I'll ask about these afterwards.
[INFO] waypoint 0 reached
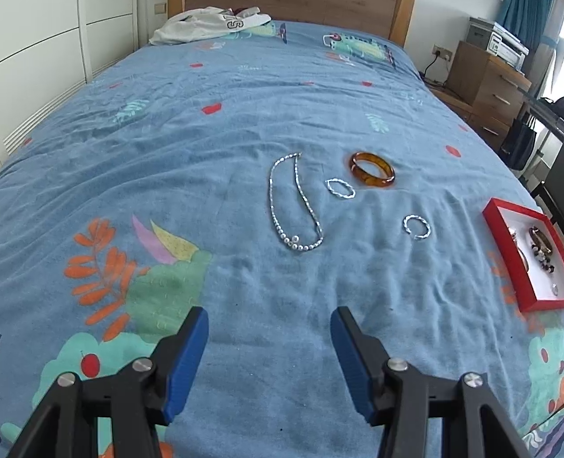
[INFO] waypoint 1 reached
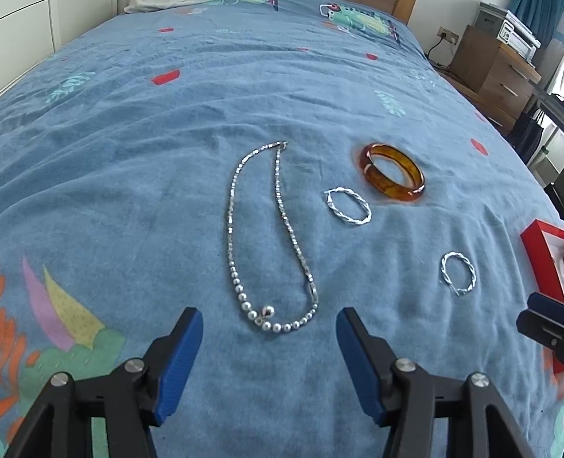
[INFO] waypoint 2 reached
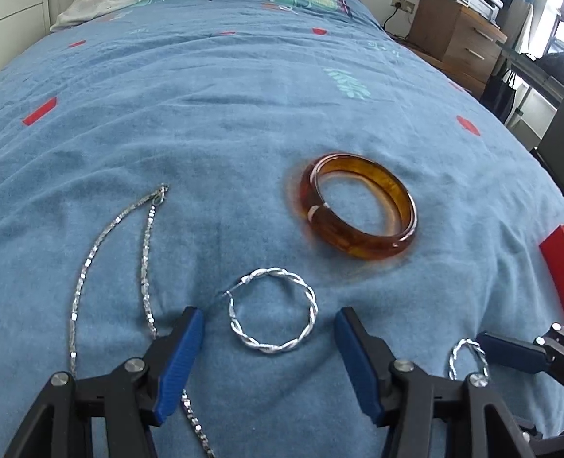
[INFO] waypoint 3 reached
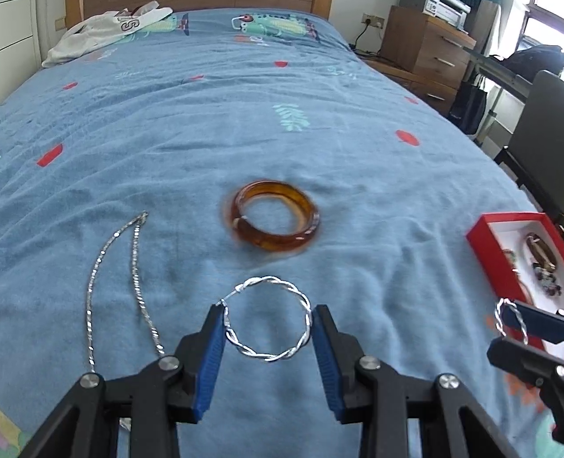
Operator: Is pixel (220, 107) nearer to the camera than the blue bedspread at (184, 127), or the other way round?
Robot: the blue bedspread at (184, 127)
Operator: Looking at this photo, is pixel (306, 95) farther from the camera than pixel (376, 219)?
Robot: yes
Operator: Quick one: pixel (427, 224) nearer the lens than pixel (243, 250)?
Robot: no
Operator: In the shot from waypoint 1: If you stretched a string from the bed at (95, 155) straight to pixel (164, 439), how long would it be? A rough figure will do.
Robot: 235 mm
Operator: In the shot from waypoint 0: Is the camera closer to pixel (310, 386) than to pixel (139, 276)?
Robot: yes
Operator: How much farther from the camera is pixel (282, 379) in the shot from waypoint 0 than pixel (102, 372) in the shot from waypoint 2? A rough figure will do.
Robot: 123 mm
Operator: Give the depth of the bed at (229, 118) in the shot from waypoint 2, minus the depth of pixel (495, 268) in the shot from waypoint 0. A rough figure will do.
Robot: -118 mm
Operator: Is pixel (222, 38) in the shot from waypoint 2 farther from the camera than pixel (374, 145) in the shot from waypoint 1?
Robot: yes
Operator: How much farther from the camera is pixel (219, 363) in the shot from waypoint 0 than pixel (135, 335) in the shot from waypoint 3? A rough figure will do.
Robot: 54 mm
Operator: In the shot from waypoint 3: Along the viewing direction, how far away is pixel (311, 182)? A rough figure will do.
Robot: 275 mm
